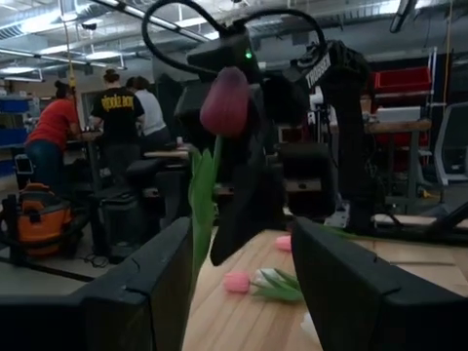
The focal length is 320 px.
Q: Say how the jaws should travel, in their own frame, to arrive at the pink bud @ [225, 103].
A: Left: 7mm, then up: 27mm, then forward: 146mm.
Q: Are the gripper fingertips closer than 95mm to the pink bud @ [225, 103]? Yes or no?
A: No.
